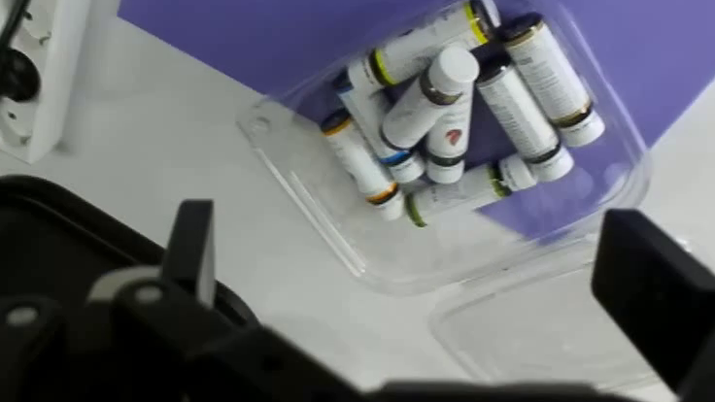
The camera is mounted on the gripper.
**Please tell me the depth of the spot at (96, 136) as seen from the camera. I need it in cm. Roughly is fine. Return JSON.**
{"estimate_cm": 51}

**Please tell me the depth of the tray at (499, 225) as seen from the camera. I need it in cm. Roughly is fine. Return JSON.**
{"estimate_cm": 48}

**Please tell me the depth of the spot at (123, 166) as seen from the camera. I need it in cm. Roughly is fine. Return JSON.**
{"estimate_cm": 52}

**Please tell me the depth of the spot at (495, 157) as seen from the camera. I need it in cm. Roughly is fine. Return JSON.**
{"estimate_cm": 45}

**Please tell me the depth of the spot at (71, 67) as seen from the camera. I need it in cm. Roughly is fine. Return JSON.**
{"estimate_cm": 47}

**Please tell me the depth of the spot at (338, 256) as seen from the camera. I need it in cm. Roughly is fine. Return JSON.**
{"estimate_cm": 50}

